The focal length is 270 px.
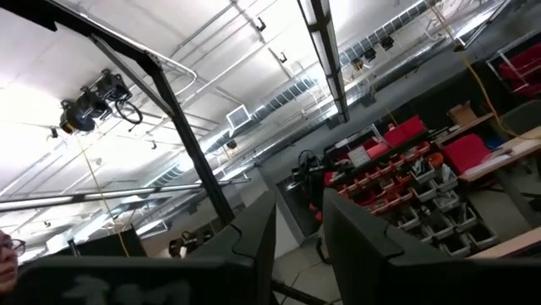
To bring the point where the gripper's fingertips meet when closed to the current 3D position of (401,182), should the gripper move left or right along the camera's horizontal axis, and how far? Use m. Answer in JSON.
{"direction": "right", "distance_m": 1.007}

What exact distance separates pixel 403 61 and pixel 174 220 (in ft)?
15.253

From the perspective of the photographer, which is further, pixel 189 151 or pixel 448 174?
pixel 448 174

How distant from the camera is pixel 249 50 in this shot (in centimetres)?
311.2

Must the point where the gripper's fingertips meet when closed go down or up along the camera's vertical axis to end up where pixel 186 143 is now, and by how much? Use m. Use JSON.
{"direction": "up", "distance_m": 0.051}

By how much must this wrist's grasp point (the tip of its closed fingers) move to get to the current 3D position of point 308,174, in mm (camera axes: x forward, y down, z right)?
(877, 54, 121)

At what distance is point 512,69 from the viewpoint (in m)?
4.116

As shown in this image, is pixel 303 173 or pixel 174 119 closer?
pixel 174 119

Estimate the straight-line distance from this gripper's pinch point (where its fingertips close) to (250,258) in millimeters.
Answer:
55

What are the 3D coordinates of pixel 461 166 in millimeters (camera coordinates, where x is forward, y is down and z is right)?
(2154, 94, 1510)

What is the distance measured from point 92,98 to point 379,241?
2894mm

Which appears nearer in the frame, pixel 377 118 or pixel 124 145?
pixel 124 145

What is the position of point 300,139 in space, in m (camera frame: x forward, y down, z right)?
(5.106, -0.285, 0.537)

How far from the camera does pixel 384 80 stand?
4.575 meters

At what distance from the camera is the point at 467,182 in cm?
206.0

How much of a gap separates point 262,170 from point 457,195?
136.92 inches

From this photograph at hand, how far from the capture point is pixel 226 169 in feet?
16.147

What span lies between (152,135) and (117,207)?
4.649ft

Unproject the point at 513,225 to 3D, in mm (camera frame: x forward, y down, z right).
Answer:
(2554, 672, 2292)

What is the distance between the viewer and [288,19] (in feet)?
9.629

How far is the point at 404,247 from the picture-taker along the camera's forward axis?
0.061 meters

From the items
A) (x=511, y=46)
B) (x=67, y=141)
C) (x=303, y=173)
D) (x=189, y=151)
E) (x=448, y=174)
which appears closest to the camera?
(x=189, y=151)

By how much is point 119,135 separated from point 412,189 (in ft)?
9.987

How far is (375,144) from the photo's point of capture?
2.332 metres

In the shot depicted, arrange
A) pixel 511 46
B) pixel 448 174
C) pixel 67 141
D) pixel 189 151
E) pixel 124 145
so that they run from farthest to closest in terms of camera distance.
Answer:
pixel 511 46 > pixel 124 145 > pixel 67 141 > pixel 448 174 > pixel 189 151

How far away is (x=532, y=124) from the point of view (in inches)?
99.98

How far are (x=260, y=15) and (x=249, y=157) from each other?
2711 millimetres
